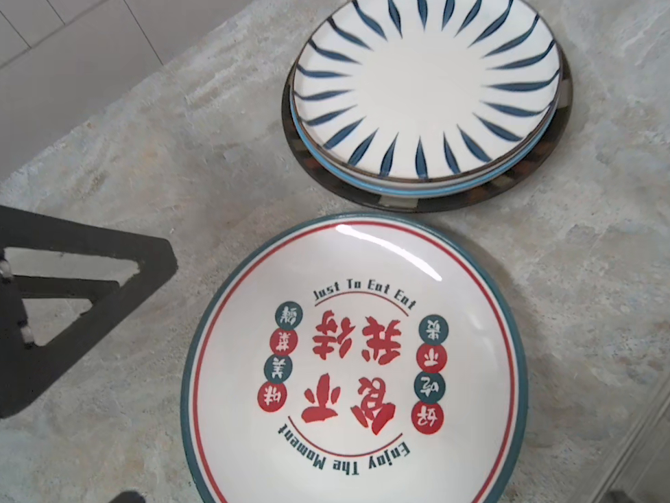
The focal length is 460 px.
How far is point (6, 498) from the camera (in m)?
0.292
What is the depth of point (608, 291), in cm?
29.6
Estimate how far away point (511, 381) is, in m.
0.252
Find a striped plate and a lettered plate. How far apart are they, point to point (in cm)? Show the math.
Striped plate: pixel (426, 73), depth: about 36.5 cm
Lettered plate: pixel (353, 376), depth: about 27.9 cm
Offset in the image plane: about 21.0 cm
Depth offset = 36.5 - 27.9 = 8.6 cm
Straight-line distance = sqrt(offset in the image plane^2 + depth offset^2) = sqrt(21.0^2 + 8.6^2) = 22.7 cm
